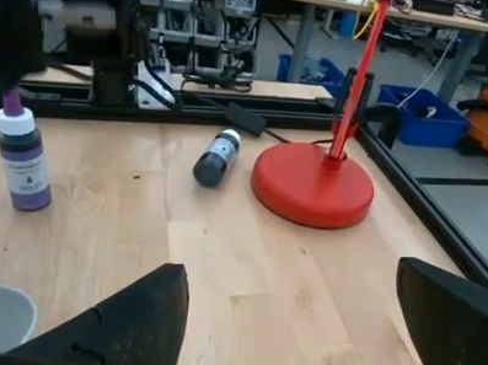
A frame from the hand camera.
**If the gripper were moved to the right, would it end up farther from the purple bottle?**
yes

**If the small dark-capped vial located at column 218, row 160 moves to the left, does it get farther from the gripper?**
yes

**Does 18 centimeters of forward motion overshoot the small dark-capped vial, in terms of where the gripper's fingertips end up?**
no

